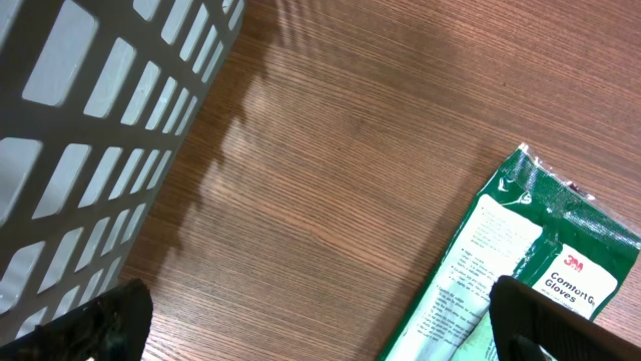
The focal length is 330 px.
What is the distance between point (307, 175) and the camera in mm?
252

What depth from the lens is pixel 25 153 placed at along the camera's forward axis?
9.7 centimetres

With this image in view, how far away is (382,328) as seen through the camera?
256 millimetres

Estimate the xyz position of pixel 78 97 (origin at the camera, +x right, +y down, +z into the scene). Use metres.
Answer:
(-0.081, -0.028, 0.107)

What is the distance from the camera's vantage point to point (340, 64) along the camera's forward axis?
251mm

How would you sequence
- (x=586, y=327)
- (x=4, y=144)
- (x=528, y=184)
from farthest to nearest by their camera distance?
(x=528, y=184) → (x=4, y=144) → (x=586, y=327)

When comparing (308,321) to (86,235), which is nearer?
(86,235)

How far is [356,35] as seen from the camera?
251 millimetres

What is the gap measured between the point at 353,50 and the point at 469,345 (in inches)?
9.60

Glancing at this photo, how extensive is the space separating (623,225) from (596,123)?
8.3cm

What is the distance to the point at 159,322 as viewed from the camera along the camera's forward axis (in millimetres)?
250

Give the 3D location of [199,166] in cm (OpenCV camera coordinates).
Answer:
(-9.4, -1.1, 24.9)

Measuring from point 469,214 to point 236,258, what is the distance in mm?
181

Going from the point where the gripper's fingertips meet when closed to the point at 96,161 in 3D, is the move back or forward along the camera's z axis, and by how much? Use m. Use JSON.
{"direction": "forward", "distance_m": 0.042}

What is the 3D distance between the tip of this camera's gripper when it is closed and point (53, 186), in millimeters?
104

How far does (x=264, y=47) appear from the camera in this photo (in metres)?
0.25

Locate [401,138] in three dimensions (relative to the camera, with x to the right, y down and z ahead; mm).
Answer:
(61, -33, 253)

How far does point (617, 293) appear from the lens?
10.32 inches

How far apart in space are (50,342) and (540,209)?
0.941ft

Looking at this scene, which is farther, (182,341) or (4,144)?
(182,341)

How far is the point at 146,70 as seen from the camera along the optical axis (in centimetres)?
14.1

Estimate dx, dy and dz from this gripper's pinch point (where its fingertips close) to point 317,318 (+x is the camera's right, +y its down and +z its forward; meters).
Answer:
(-0.002, 0.073, 0.159)

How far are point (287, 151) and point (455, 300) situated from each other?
17.0 centimetres

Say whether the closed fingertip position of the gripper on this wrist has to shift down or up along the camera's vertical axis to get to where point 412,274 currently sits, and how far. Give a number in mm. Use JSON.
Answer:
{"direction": "down", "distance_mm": 39}

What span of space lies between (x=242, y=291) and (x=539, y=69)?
0.957 ft

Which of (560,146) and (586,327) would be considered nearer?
(586,327)

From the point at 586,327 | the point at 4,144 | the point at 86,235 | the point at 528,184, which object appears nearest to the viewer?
the point at 586,327
